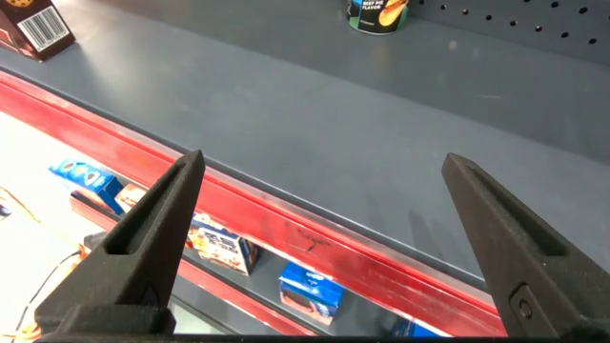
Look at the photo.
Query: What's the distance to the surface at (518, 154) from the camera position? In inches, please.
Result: 10 inches
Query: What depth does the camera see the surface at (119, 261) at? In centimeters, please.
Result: 7 centimeters
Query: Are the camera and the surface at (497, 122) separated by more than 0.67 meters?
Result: no
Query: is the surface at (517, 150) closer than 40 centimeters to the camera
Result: yes
